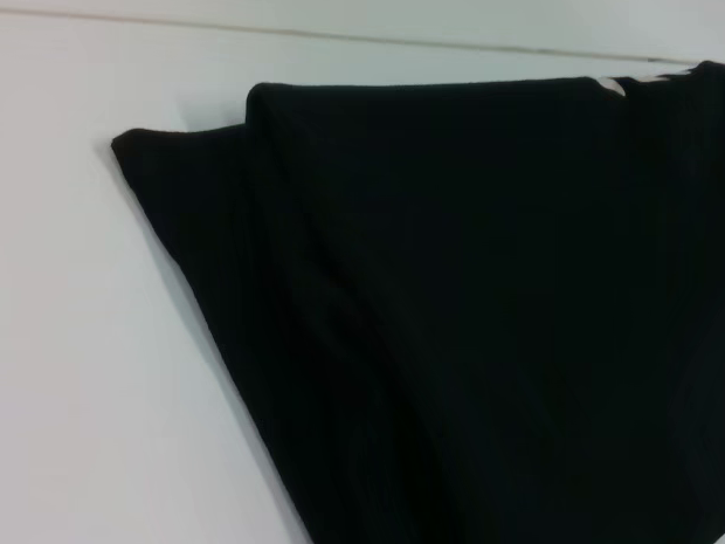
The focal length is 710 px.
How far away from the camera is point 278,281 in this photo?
9.85 inches

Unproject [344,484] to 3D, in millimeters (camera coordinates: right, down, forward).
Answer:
(-5, 65, 217)

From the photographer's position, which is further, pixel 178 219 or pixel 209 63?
pixel 209 63

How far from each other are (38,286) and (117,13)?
0.15 meters

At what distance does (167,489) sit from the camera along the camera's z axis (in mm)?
199

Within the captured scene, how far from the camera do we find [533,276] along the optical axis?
0.31m

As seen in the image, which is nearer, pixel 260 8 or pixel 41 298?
pixel 41 298

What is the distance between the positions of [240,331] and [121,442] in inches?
2.09

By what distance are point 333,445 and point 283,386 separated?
25 mm

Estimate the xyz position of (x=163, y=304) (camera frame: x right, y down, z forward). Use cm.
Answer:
(-6.5, 1.1, 23.4)

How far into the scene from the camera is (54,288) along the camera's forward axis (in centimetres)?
22.1

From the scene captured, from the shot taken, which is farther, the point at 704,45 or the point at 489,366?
the point at 704,45

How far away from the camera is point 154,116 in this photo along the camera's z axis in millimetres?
284

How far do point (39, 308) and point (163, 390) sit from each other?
44 millimetres

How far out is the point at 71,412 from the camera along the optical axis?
20.0 centimetres

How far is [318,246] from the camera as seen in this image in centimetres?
26.1

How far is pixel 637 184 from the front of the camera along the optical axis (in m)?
0.38

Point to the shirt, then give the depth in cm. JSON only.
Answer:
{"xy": [484, 328], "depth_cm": 27.7}
